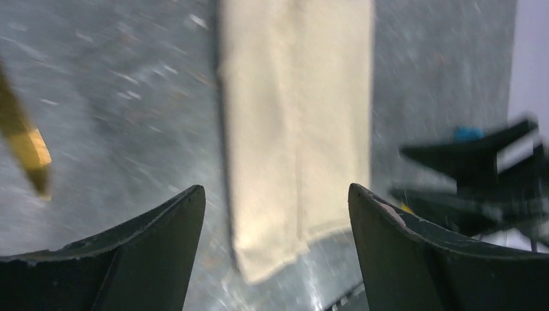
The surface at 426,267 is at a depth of 7.0 centimeters.
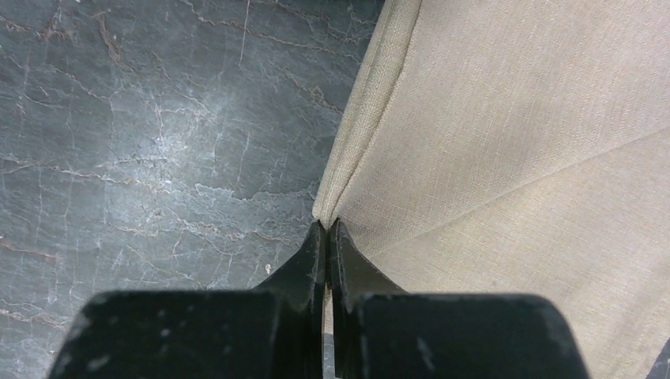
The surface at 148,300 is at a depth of 3.4 centimeters.
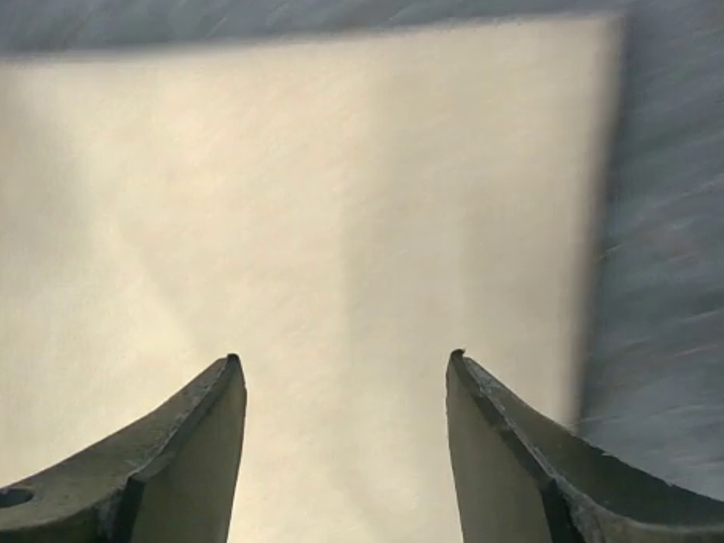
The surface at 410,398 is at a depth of 21.9 centimeters.
